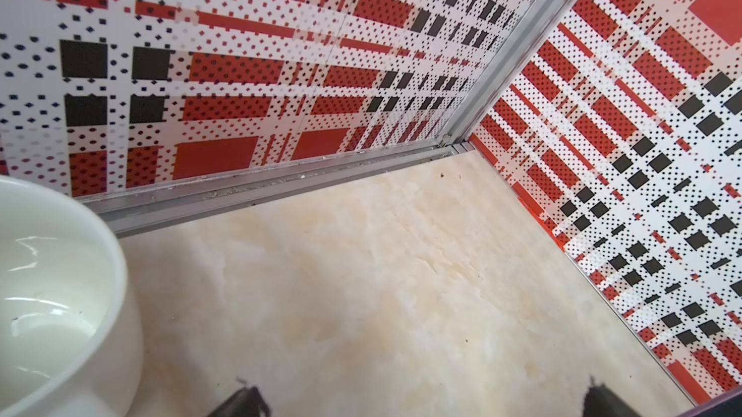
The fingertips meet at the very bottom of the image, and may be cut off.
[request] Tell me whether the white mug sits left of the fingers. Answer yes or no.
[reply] Yes
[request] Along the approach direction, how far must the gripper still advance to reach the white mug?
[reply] 52 mm
